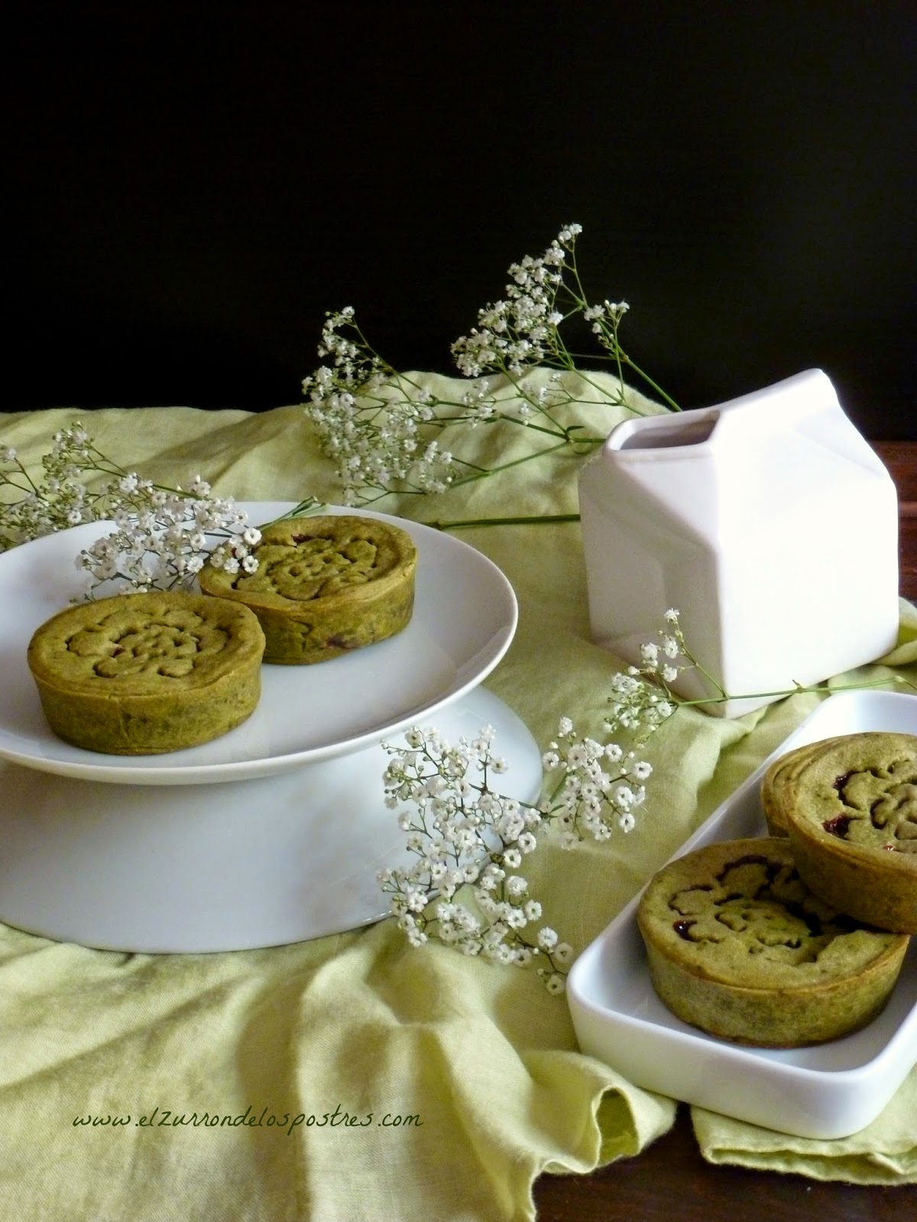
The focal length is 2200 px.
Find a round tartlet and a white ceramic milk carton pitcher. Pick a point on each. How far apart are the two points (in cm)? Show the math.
Round tartlet: at (148, 672), depth ≈ 71.7 cm
White ceramic milk carton pitcher: at (743, 541), depth ≈ 80.1 cm
Gap across the image ≈ 21.0 cm
Depth gap = 80.1 − 71.7 = 8.4 cm
Total distance = √(gap across the image² + depth gap²) = √(21.0² + 8.4²) = 22.6 cm
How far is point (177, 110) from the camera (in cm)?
108.2
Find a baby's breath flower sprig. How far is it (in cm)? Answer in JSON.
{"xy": [497, 390], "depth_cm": 100.1}
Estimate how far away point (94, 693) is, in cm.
70.0
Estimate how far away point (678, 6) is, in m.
1.01
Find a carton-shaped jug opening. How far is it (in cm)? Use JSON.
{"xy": [664, 431], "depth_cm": 84.5}
